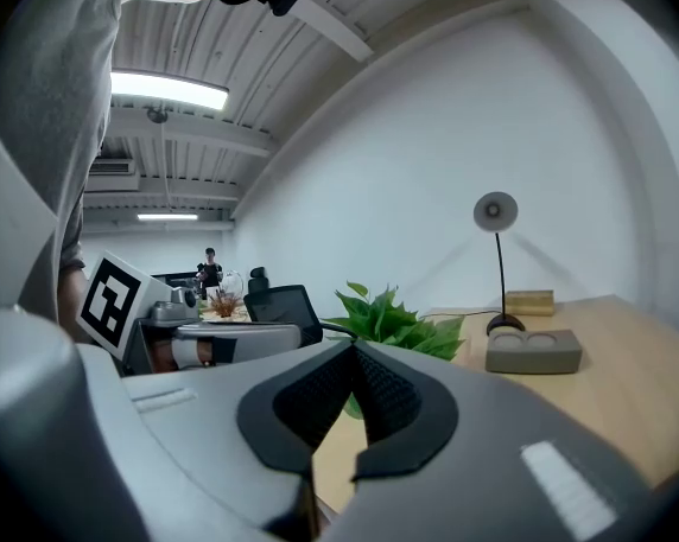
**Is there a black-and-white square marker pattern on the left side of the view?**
Yes, a black-and-white square marker is visible on the left.

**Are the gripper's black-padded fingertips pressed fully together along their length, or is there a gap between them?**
There is a gap between them.

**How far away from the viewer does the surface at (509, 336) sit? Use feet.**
1.1 feet.

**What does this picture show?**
A wide-angle view from a gripper shows a wooden desk with a lamp, a leafy green plant and a grey box against a white wall, with an office chair and a person in the background.

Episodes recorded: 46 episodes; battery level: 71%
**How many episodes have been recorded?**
46 episodes

